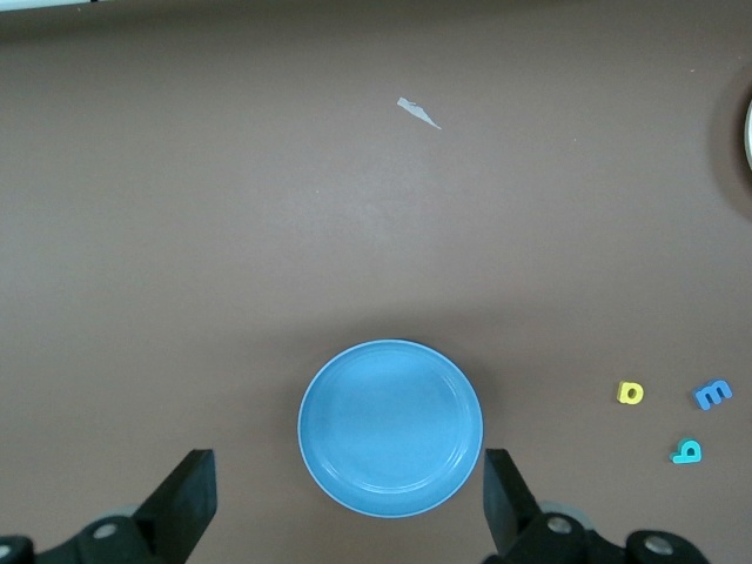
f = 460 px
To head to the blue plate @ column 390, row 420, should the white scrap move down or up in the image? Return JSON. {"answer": "down"}
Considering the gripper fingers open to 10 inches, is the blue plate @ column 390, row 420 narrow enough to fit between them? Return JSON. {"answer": true}
